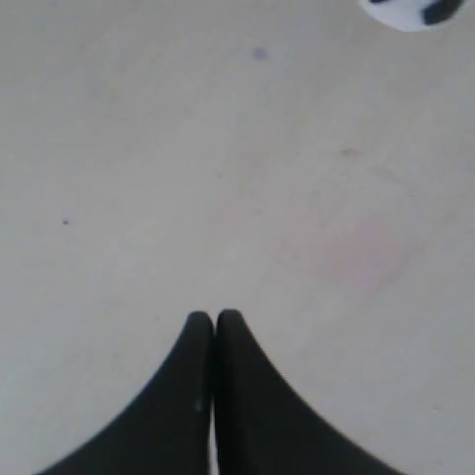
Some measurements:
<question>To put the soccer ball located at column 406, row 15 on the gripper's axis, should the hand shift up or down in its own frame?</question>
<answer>up</answer>
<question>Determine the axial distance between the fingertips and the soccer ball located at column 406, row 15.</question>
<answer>approximately 3.4cm</answer>
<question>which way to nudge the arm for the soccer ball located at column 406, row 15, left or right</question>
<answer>right</answer>
